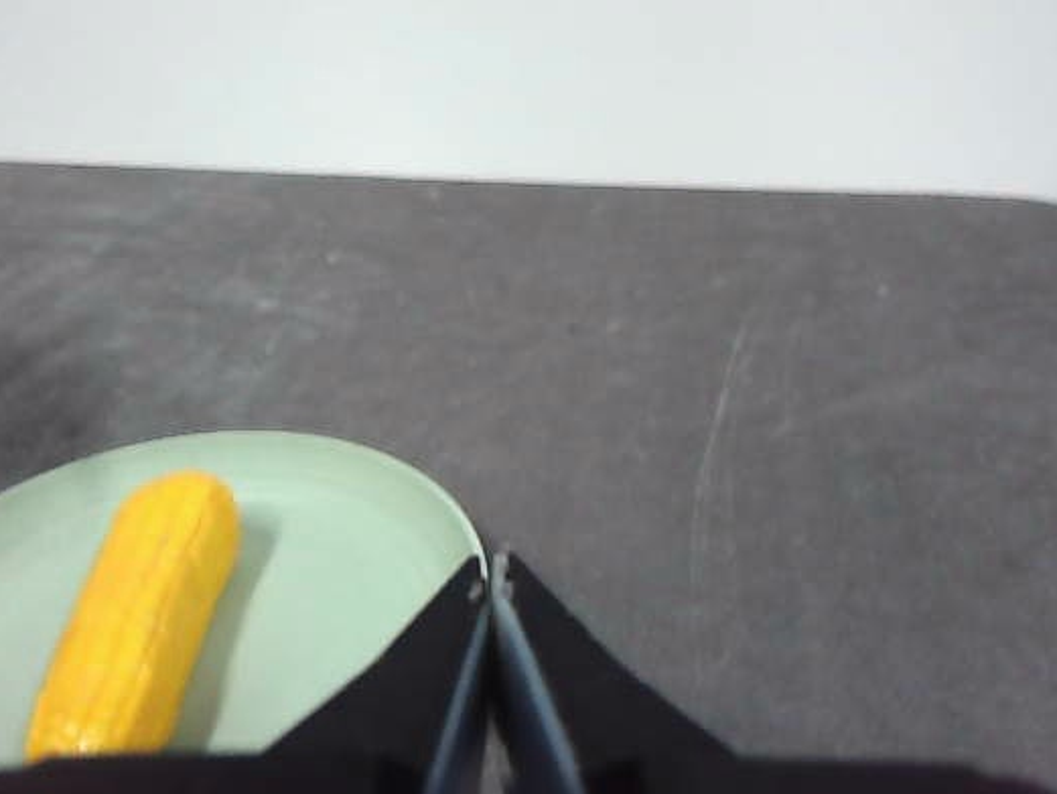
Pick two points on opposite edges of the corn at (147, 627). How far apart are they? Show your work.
Physical span ~ 4.0 cm
Endpoints: (77, 601), (201, 647)
Span in pixels = sqrt((201 - 77)**2 + (647 - 601)**2) = 132 px
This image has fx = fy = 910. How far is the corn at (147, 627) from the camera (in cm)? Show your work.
Distance from the camera = focal length * physical span / span in pixels = 910 * 4.0 / 132 = 27.6 cm
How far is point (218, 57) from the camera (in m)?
0.77
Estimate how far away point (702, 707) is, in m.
0.29
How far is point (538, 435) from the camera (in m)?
0.43
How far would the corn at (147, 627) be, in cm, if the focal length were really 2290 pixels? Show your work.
Distance from the camera = focal length * physical span / span in pixels = 2290 * 4.0 / 132 = 69.4 cm
